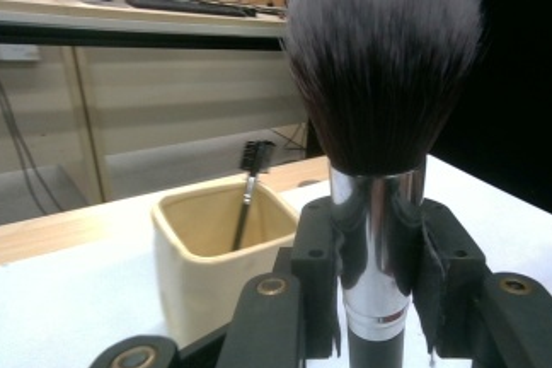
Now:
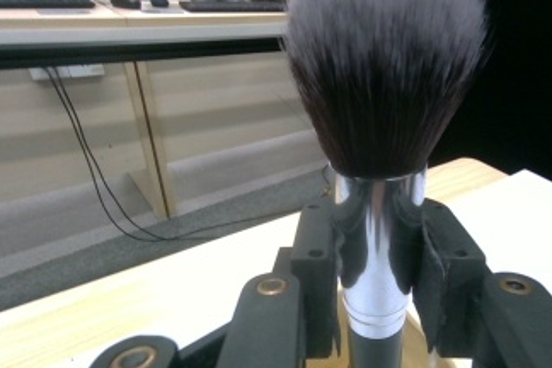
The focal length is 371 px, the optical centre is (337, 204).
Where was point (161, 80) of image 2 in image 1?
[101, 72]
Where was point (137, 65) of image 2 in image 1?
[76, 54]
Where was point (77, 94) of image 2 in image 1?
[8, 78]
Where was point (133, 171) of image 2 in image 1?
[68, 163]
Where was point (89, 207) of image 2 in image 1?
[17, 199]
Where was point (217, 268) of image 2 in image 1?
[144, 215]
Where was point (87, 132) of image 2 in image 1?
[18, 116]
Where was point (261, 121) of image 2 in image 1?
[206, 120]
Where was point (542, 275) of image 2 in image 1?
hidden
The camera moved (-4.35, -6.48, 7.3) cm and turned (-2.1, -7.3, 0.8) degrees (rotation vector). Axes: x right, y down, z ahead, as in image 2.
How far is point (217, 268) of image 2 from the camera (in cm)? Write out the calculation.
In image 1: (144, 215)
Lens distortion: small
With the camera's turn undone = (144, 215) rotated by (2.1, 7.3, -0.8) degrees = (201, 203)
Disparity in y = 203 − 268 = -65 px
Pixels from centre = 203 − 204 = -1 px
Depth = (focal length × move down − pixels from centre × move ahead) / disparity = (371 × (-6.48) − (-1) × 7.3) / (-65) = (-2404.08 − (-7.3)) / (-65) = -2396.78 / (-65) = 36.9 cm
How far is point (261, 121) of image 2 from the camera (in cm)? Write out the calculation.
In image 1: (206, 120)
Lens distortion: small
With the camera's turn undone = (206, 120) rotated by (2.1, 7.3, -0.8) degrees = (255, 110)
Disparity in y = 110 − 121 = -11 px
Pixels from centre = 110 − 204 = -94 px
Depth = (focal length × move down − pixels from centre × move ahead) / disparity = (371 × (-6.48) − (-94) × 7.3) / (-11) = (-2404.08 − (-686.2)) / (-11) = -1717.88 / (-11) = 156.2 cm
